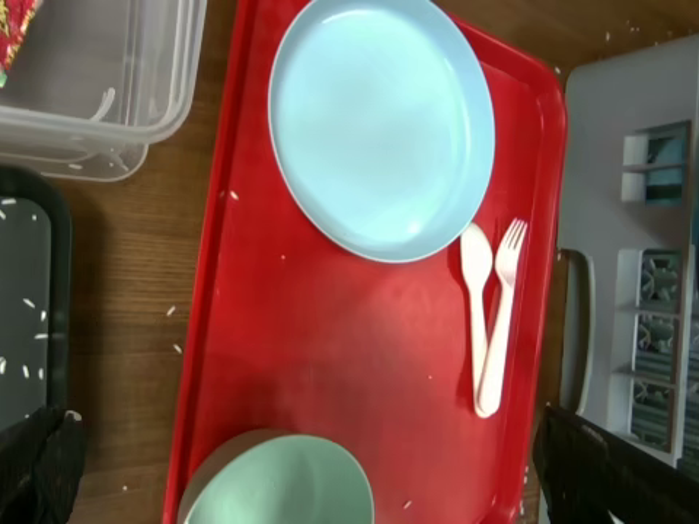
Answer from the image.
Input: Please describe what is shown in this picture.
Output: A red tray on a wooden surface holds a light blue plate, a pale green bowl or cup, and a white spoon and fork, with a clear container, a dark tray and scattered white grains nearby.
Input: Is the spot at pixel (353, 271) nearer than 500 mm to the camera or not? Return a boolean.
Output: True
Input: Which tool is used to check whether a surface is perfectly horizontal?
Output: A spirit level
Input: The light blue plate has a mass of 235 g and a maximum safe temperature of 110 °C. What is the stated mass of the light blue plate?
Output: 235 g
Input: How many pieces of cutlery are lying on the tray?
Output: There are two pieces of cutlery on the tray.
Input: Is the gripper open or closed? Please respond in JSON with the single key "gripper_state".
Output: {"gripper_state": "open"}
